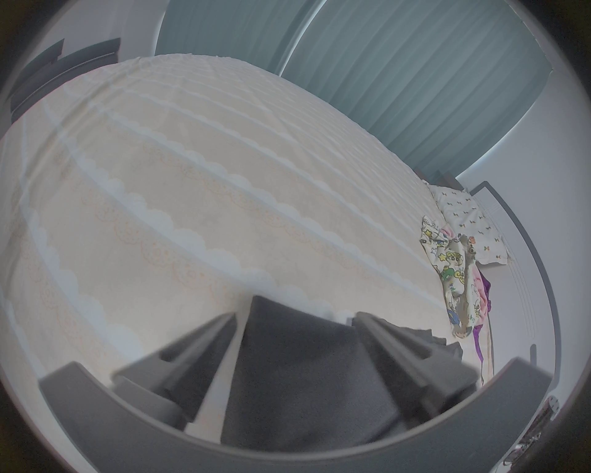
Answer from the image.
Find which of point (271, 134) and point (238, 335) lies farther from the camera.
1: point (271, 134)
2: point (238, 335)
1
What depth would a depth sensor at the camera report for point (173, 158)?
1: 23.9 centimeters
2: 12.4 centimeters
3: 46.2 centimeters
2
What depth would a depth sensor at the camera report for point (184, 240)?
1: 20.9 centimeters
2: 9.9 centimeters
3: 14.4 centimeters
2
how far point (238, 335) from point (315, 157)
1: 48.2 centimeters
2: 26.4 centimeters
2
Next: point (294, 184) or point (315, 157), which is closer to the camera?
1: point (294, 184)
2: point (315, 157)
1
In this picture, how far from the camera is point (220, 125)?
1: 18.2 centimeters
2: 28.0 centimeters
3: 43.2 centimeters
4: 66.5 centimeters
1
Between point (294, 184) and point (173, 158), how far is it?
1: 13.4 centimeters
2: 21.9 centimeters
1
